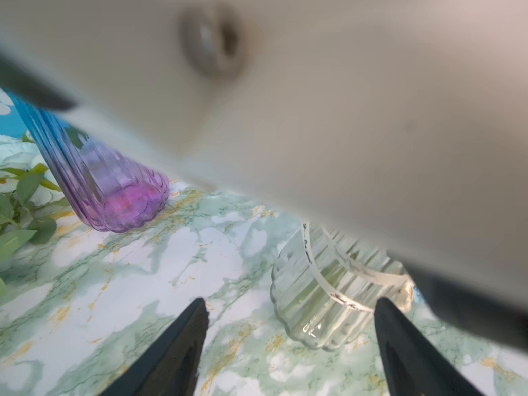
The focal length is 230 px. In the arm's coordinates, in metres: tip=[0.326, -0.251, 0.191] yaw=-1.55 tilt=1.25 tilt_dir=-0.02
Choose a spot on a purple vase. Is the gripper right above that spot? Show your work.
Purple vase: at (116, 194)
Where the gripper would land: (267, 371)
Gap right in the image ≈ -0.184 m
Gap up in the image ≈ 0.142 m
Image right, in the arm's axes = (cos(yaw), sin(yaw)) = (cos(-1.55), sin(-1.55)) = (0.021, -1.000)
Image up, in the arm's axes = (-sin(yaw), cos(yaw)) = (1.000, 0.021)
Move = gap right × image right + gap up × image up = -0.184 × (0.021, -1.000) + 0.142 × (1.000, 0.021) = (0.138, 0.187) m
Target = tip + move = (0.326, -0.251) + (0.138, 0.187) = (0.464, -0.064) m
Length of the move = √(0.138² + 0.187²) = 0.232 m
Lined up (within 0.02 m)? 0.232 ≥ 0.02, so no
